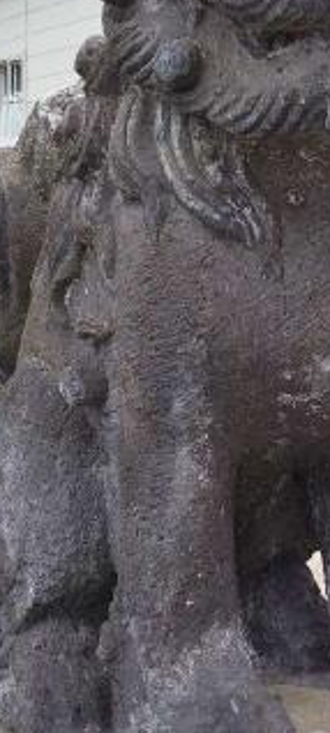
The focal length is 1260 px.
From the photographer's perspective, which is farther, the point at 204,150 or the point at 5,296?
the point at 5,296

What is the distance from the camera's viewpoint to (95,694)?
1.45 metres

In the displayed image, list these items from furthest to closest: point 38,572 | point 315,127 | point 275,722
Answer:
1. point 38,572
2. point 275,722
3. point 315,127

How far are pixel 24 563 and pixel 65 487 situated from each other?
0.35ft

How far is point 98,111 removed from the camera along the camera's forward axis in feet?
4.20

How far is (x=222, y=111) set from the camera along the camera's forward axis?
1.08m

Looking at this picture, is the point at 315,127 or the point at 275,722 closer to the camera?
the point at 315,127

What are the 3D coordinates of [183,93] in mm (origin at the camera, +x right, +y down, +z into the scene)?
(16, -243, 1107)

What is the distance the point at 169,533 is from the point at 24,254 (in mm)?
431

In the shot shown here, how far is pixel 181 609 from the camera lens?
1254 millimetres

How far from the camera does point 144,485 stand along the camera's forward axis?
4.12 feet

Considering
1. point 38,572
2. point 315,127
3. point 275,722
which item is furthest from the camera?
point 38,572

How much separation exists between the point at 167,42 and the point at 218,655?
60 centimetres

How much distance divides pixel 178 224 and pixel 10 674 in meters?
0.66

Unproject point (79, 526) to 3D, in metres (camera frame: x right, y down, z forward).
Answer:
(-0.10, 0.18, 1.47)

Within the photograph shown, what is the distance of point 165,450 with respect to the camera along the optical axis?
48.6 inches

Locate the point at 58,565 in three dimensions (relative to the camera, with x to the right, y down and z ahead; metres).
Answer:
(-0.12, 0.23, 1.47)

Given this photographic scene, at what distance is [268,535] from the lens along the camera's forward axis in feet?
4.76

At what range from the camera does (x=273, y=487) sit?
1.36 m

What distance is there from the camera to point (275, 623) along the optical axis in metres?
1.53

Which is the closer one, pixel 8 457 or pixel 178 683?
pixel 178 683

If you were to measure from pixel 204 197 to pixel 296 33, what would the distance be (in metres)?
0.18

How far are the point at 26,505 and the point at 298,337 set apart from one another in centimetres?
47
